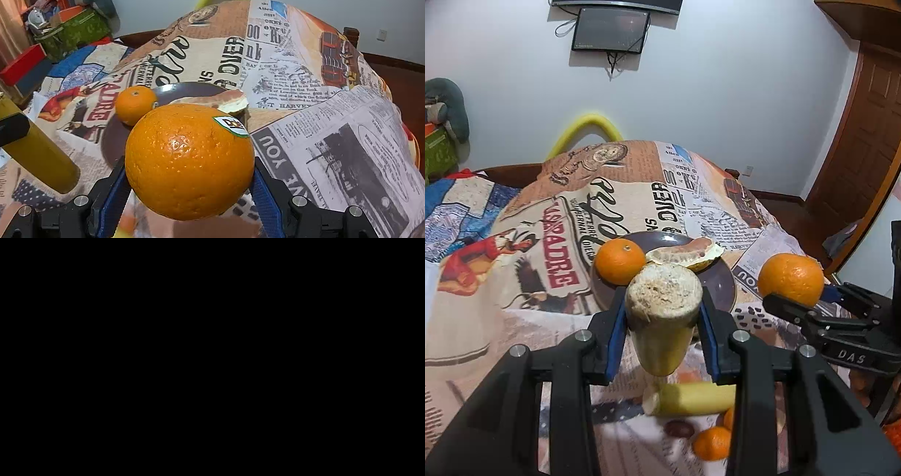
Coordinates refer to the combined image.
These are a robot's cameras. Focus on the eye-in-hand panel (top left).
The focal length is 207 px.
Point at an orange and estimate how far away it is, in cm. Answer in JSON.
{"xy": [189, 160], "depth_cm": 7.9}
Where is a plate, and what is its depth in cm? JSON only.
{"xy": [194, 91], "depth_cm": 32.1}
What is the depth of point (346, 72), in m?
0.315
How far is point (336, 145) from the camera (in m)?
0.203
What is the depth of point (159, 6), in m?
1.417
